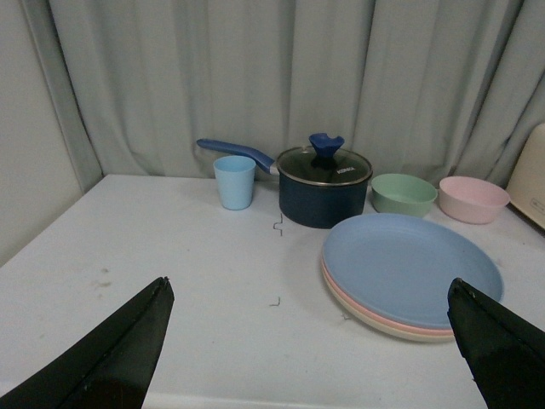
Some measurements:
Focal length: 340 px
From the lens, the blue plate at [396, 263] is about 48.8 centimetres away.
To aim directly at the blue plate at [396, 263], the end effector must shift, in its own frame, down.
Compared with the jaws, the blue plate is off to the right.
